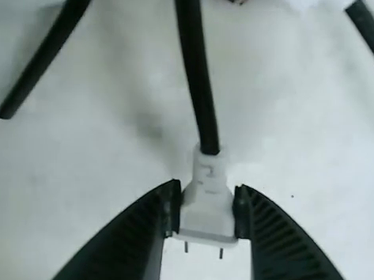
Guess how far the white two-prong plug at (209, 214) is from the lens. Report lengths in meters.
0.116 meters
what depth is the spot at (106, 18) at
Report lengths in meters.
0.111 meters
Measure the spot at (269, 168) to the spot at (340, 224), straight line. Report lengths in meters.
0.040 meters
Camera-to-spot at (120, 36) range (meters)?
0.114 meters
